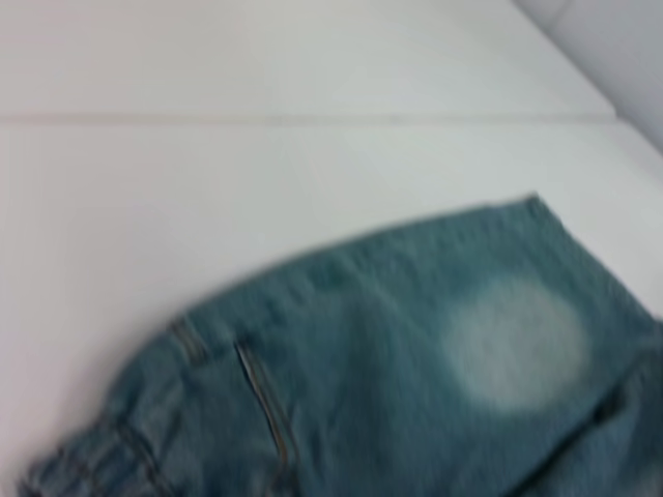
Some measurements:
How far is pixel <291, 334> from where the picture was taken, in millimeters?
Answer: 352 millimeters
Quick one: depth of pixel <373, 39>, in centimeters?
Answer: 68 centimeters
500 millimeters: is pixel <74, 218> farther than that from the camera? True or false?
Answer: False
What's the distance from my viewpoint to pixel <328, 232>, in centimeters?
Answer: 44 centimeters
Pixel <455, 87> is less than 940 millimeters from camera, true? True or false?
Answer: True
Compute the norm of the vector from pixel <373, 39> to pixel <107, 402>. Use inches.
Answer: 21 inches
